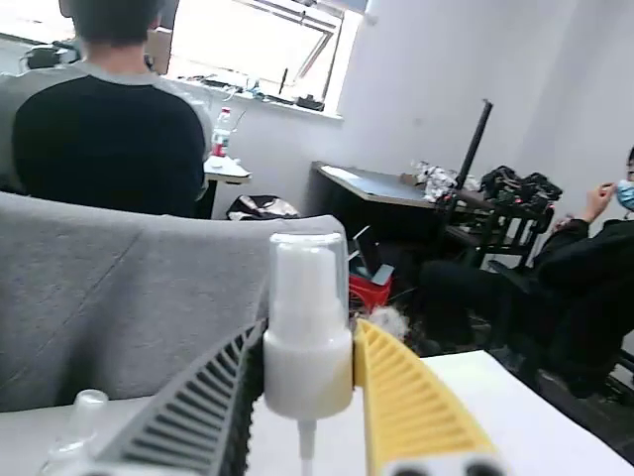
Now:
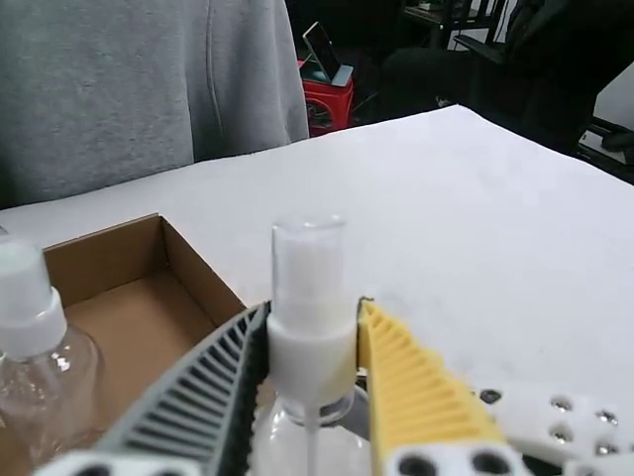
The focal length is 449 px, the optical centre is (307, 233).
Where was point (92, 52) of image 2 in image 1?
[190, 286]
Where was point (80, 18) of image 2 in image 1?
[189, 263]
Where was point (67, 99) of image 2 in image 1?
[161, 320]
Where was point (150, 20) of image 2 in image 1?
[239, 267]
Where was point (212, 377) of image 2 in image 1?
on the gripper
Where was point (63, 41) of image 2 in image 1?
[172, 277]
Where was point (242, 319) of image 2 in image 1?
on the gripper
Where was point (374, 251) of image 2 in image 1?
out of view
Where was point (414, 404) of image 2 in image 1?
on the gripper
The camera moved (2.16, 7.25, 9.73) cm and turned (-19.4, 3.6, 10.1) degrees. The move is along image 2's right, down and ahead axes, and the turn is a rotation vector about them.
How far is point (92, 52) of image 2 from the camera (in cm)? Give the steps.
In image 1: (190, 286)
Lens distortion: small
Without the rotation = (190, 286) rotated by (19.4, -3.6, -10.1) degrees = (156, 156)
Parallax in y = 156 - 52 = 104 px
Pixels from centre = 156 - 233 = -77 px
Depth = (focal length * move down - pixels from centre * move ahead) / parallax = (449 * 7.25 - (-77) * 9.73) / 104 = (3255.25 - (-749.21)) / 104 = 4004.46 / 104 = 38.5 cm
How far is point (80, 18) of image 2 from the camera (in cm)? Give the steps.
In image 1: (189, 263)
Lens distortion: small
Without the rotation = (189, 263) rotated by (19.4, -3.6, -10.1) degrees = (148, 132)
Parallax in y = 132 - 18 = 114 px
Pixels from centre = 132 - 233 = -101 px
Depth = (focal length * move down - pixels from centre * move ahead) / parallax = (449 * 7.25 - (-101) * 9.73) / 114 = (3255.25 - (-982.73)) / 114 = 4237.98 / 114 = 37.2 cm
